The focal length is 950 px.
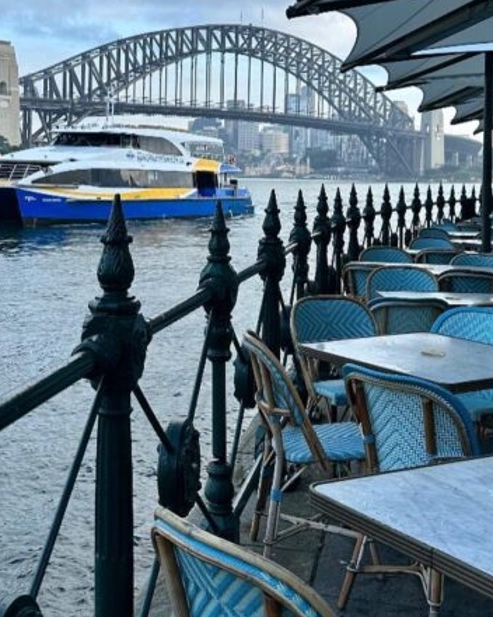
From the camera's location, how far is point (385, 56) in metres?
7.35

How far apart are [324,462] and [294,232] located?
2.74 meters

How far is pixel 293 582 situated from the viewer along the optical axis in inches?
62.0

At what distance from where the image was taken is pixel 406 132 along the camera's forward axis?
64685 millimetres

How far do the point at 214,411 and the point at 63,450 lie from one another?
5431 mm

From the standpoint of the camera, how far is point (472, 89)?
14.0 meters

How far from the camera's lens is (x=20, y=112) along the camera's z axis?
55.7 m

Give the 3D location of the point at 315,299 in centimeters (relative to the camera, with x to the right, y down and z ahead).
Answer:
(36, -6, 509)

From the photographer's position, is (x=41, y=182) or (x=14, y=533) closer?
(x=14, y=533)

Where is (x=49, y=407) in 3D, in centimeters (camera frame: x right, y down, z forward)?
(-210, 103, 1027)

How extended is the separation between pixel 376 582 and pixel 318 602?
6.29 feet

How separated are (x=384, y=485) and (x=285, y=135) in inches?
2516

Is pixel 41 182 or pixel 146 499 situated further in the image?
pixel 41 182

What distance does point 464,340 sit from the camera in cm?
454

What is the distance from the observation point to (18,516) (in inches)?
270

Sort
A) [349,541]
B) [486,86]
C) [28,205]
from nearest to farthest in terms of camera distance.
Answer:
[349,541] < [486,86] < [28,205]

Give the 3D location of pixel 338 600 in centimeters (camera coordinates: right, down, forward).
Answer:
(28, 91, 322)

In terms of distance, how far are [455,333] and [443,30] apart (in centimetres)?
266

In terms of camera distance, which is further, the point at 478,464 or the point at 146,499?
the point at 146,499

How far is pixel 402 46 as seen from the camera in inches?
266

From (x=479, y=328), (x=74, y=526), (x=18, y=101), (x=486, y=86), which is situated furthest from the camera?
(x=18, y=101)

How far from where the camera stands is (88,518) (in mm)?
6711

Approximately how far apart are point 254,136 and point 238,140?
111cm
